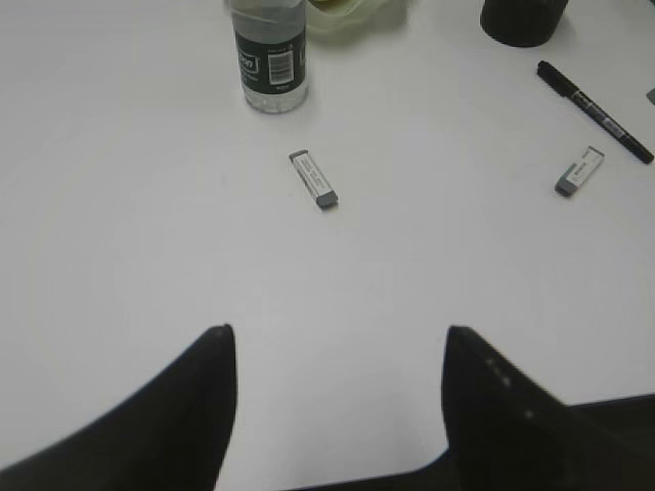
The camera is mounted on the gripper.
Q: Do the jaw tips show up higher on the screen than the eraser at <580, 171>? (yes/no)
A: No.
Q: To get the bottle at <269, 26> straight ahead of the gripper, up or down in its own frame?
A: It's up in the gripper's frame.
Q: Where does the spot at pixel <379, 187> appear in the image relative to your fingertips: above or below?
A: The spot at pixel <379, 187> appears above the fingertips in the image.
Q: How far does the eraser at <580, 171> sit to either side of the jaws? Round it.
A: Should be 0.21 m to the right.
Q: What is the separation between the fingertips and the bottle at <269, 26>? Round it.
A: I'd put it at 0.33 m.
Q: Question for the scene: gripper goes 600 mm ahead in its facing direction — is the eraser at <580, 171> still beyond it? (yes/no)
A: No.
